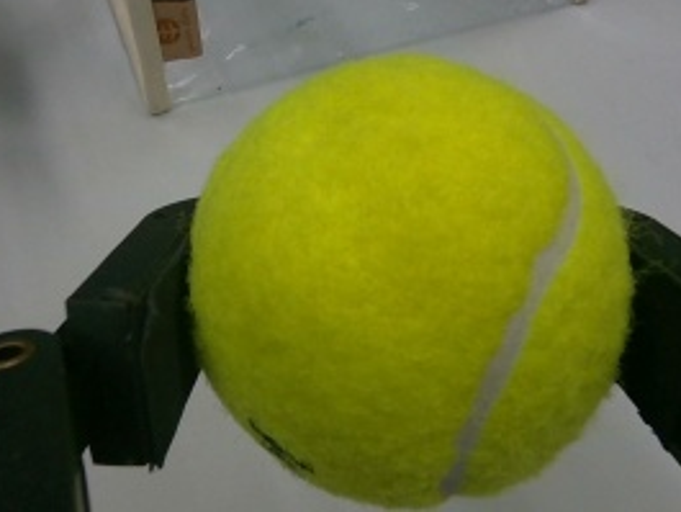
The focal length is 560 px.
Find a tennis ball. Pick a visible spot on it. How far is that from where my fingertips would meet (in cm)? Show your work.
Where the fingertips would meet: pixel (389, 245), depth ≈ 11.2 cm
Tennis ball: pixel (409, 274), depth ≈ 4.8 cm
Forward = object depth - fingertip depth = 4.8 - 11.2 = -6.4 cm
Right of the fingertips ≈ -0.3 cm
Down from the fingertips ≈ -0.2 cm
Total distance = √(forward² + right² + down²) = √((-6.4)² + (-0.3)² + (-0.2)²) = 6.4 cm
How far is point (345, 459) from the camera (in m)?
0.053
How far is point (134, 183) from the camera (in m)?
0.242
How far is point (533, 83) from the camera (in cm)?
28.1
